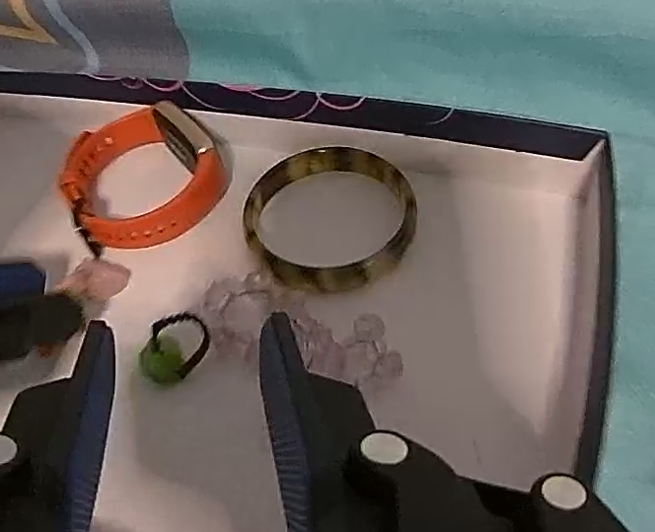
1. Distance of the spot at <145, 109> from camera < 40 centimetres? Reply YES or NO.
YES.
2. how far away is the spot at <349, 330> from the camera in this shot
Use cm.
19.0 centimetres.
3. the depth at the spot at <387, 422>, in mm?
172 millimetres.
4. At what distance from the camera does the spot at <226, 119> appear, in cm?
24.0 centimetres.
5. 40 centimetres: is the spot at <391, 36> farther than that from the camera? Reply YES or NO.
NO.
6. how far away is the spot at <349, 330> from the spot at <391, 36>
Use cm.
14.9 centimetres.
